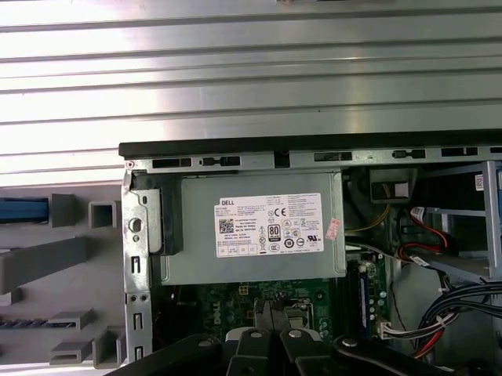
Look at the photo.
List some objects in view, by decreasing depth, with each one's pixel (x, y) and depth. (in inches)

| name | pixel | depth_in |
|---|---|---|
| green circuit board | [378, 298] | 14.0 |
| green circuit board | [225, 307] | 14.0 |
| blue plastic part | [365, 305] | 13.3 |
| black cable bundle | [453, 301] | 12.2 |
| blue plastic part | [12, 210] | 11.1 |

